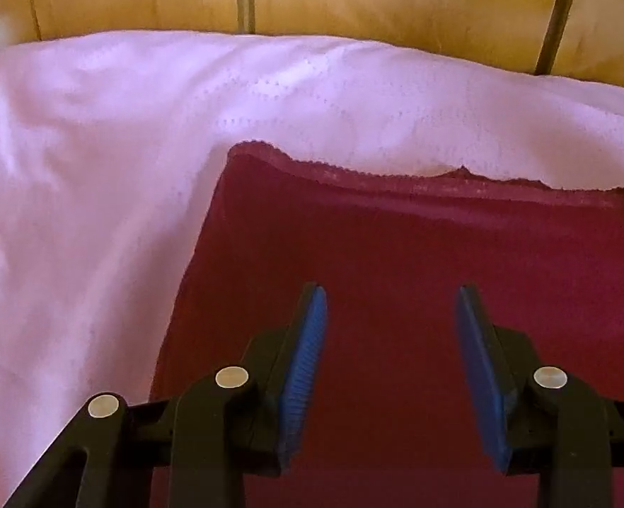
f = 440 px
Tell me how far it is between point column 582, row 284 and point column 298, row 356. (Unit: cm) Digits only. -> 20
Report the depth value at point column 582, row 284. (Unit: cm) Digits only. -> 22
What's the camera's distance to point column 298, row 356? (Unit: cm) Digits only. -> 10
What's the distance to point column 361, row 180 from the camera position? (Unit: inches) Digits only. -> 10
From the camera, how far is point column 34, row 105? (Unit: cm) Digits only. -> 38
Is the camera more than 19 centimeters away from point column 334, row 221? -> Yes
